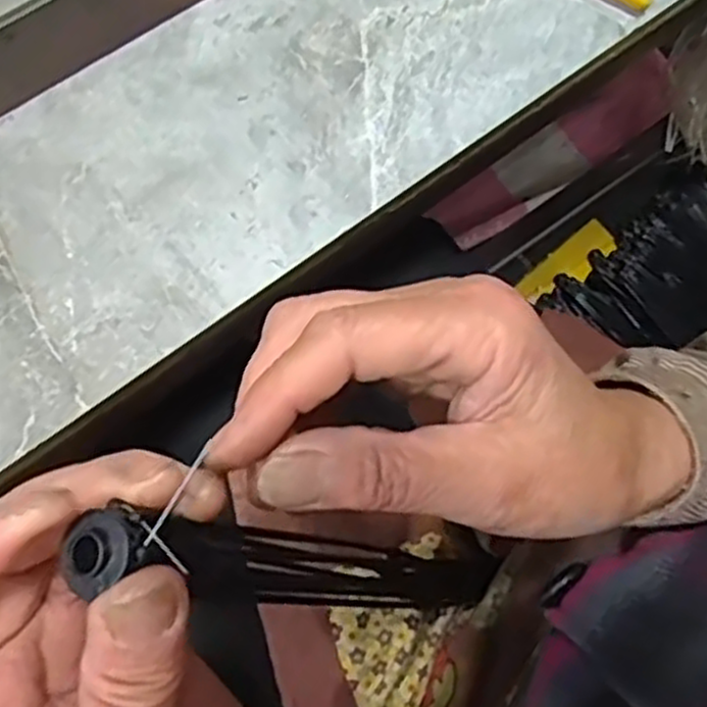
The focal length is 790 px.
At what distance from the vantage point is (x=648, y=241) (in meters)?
1.14

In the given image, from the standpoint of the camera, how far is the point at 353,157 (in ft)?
1.29

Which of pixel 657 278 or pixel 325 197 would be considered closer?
pixel 325 197

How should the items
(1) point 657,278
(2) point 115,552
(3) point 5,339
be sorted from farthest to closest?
(1) point 657,278
(3) point 5,339
(2) point 115,552

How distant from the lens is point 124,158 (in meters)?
0.39

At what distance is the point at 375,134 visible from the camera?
396 mm

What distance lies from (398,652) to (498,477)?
0.31 meters

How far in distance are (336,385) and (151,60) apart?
0.27 meters

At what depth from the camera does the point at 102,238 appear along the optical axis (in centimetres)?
38.6

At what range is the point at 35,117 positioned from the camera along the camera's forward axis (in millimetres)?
396

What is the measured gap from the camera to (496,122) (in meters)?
0.40

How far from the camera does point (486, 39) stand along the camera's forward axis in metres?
0.41

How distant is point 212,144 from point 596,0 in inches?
8.74

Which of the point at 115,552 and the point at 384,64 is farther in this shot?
the point at 384,64

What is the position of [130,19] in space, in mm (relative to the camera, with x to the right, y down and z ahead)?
(-117, -175, 398)

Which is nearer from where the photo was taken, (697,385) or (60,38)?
(697,385)

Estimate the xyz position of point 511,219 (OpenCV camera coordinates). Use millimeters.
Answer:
(246, -210, 1212)

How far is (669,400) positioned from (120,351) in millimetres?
241

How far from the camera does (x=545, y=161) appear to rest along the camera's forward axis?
127.1cm

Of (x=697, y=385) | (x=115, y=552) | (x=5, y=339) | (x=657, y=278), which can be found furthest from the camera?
(x=657, y=278)

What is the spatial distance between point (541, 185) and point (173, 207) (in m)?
1.03

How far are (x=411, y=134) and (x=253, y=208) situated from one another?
90 mm

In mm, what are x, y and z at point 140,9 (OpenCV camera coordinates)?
(-112, -180, 398)
